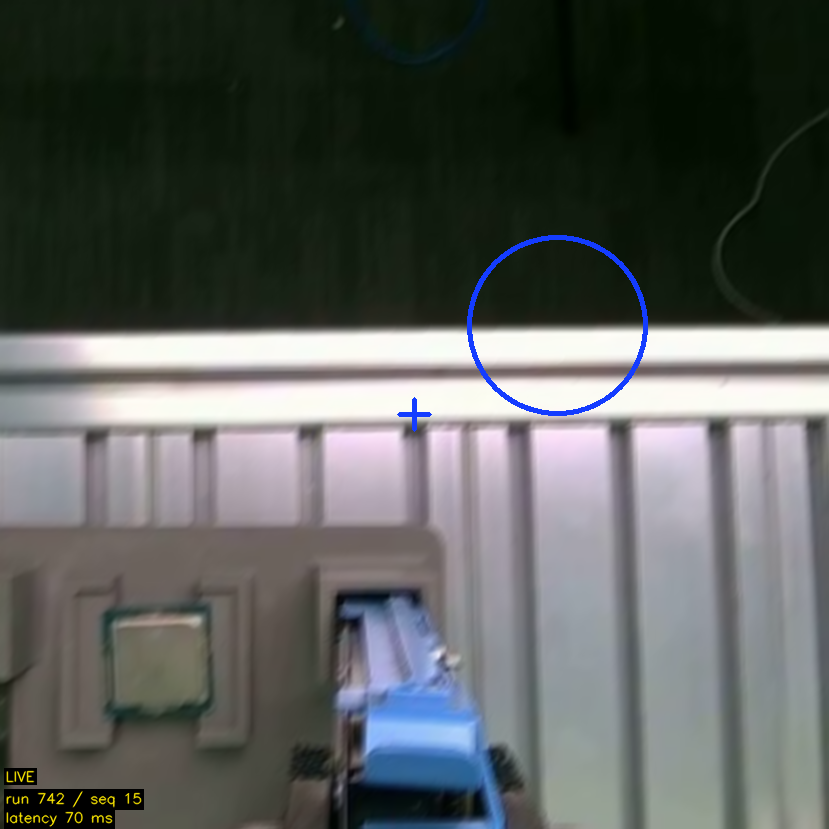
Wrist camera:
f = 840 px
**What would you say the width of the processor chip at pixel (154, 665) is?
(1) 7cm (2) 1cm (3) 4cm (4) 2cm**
(3) 4cm

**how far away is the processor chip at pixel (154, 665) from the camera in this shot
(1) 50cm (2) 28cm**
(2) 28cm

